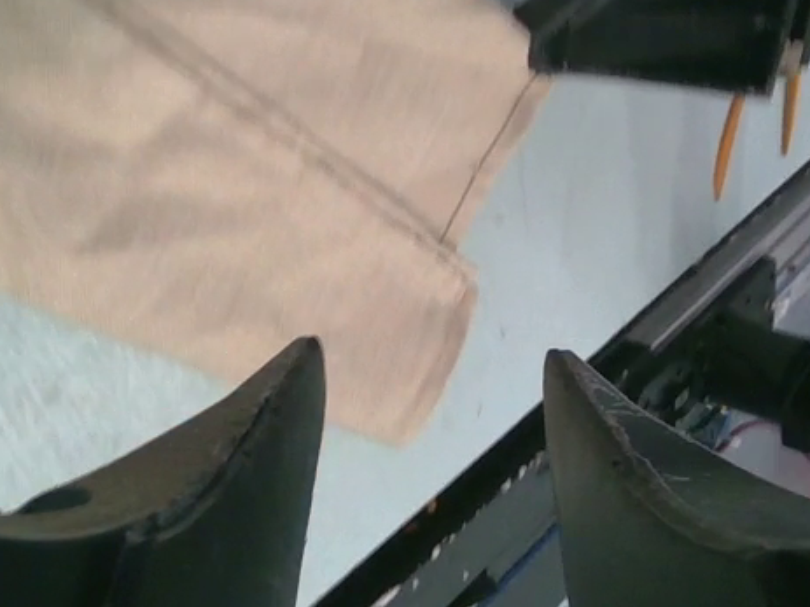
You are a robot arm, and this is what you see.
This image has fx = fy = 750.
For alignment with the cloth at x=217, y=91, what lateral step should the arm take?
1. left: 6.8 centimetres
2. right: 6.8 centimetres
1
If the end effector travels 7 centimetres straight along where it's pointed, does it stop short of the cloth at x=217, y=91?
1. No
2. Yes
2
